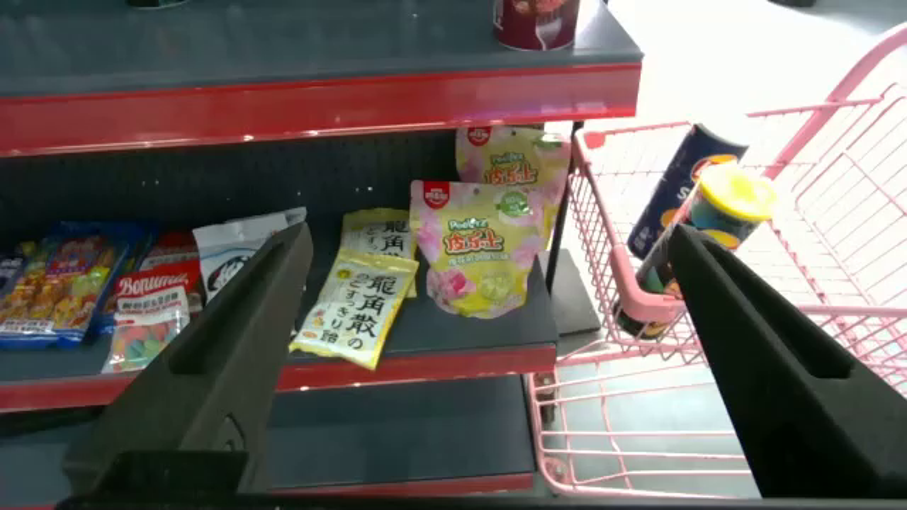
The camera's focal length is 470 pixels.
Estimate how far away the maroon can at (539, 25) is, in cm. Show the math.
True size ~ 6.1 cm
Endpoints: (495, 25), (576, 25)
Size in pixels = 576 - 495 = 81 px
Distance = focal length * true size / size in pixels = 470 * 6.1 / 81 = 35.4 cm
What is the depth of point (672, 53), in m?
2.507
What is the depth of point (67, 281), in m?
0.708
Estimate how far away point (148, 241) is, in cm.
79.2
